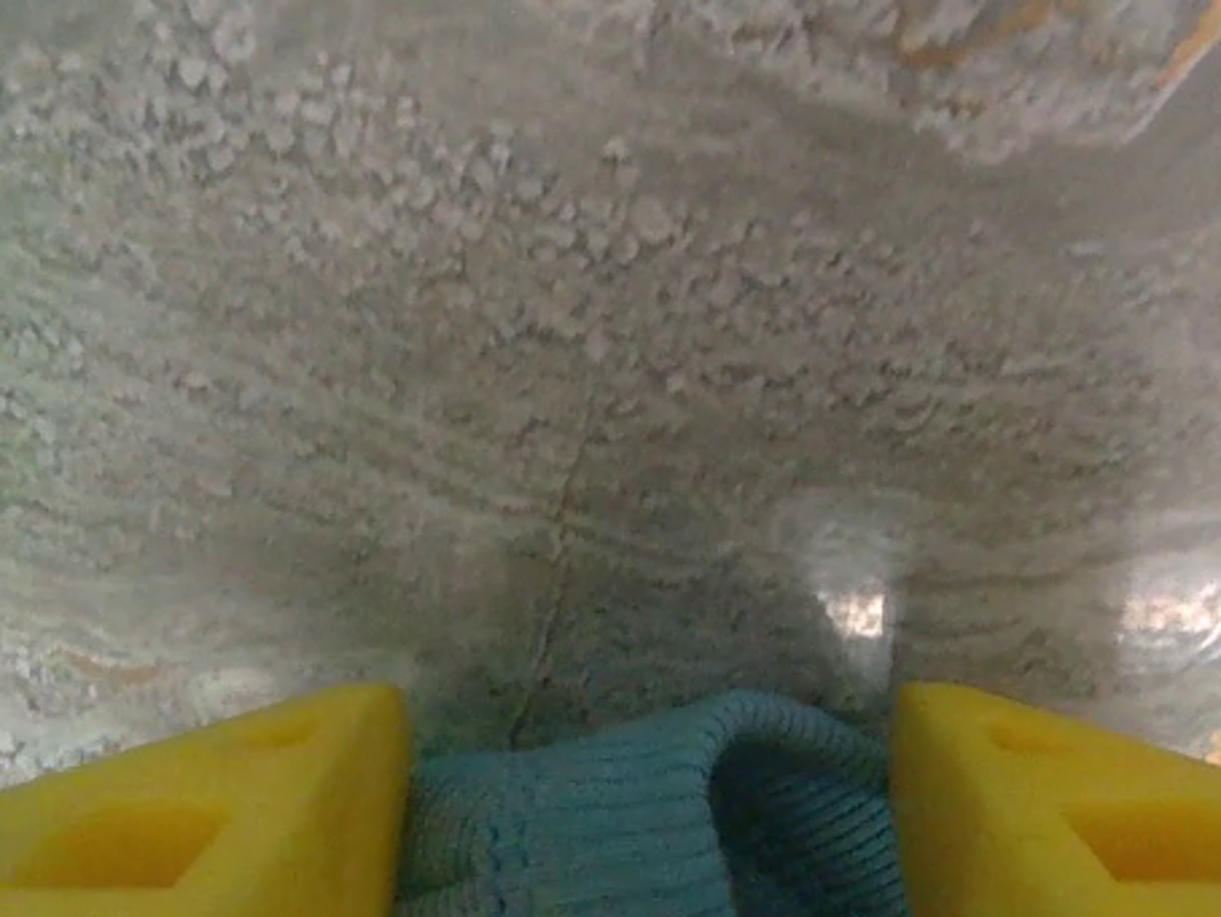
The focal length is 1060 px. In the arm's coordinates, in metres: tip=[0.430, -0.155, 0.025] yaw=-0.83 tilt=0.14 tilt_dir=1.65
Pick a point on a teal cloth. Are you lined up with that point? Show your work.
Teal cloth: pixel (705, 843)
Going straight down, the gripper lands at: (646, 743)
Gap right in the image ≈ 0.006 m
Gap up in the image ≈ 0.000 m
Image right, in the arm's axes = (cos(yaw), sin(yaw)) = (cos(-0.83), sin(-0.83)) = (0.675, -0.738)
Image up, in the arm's axes = (-sin(yaw), cos(yaw)) = (0.738, 0.675)
Move = gap right × image right + gap up × image up = 0.006 × (0.675, -0.738) + 0.000 × (0.738, 0.675) = (0.004, -0.004) m
New position = tip + move = (0.430, -0.155) + (0.004, -0.004) = (0.434, -0.159) m
Length of the move = √(0.004² + (-0.004)²) = 0.006 m
Lined up (within 0.02 m)? 0.006 < 0.02, so yes
